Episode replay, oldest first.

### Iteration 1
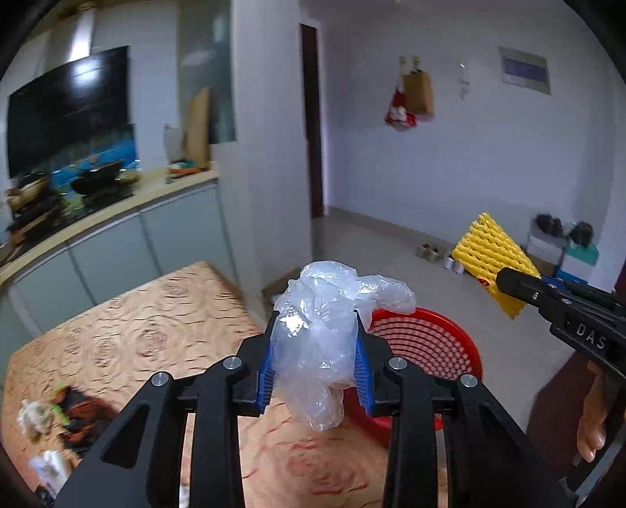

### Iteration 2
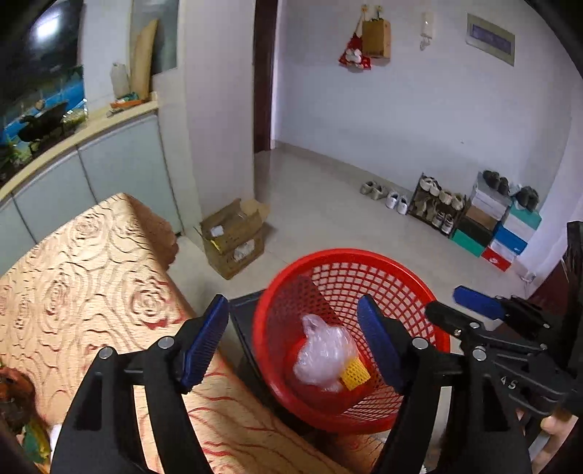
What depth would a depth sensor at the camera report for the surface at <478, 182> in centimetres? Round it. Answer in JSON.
{"answer_cm": 111}
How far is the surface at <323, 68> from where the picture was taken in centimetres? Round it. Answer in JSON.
{"answer_cm": 147}
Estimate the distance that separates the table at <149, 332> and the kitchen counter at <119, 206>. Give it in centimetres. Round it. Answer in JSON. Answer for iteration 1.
{"answer_cm": 73}
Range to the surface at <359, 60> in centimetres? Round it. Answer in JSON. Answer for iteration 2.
{"answer_cm": 119}
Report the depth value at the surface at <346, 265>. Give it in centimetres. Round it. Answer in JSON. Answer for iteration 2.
{"answer_cm": 27}
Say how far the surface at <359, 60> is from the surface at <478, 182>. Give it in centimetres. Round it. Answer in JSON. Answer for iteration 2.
{"answer_cm": 122}
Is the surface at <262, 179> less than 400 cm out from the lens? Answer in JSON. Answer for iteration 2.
{"answer": true}
